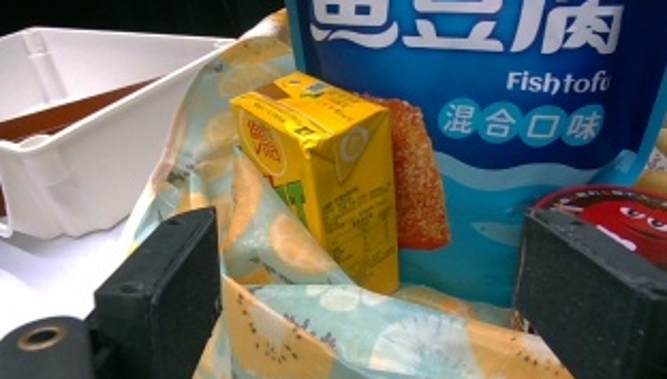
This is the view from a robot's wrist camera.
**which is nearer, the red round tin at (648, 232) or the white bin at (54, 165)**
the red round tin

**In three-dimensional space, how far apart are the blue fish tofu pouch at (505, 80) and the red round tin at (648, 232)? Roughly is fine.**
71 mm

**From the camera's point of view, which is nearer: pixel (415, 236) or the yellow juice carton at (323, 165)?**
the yellow juice carton at (323, 165)

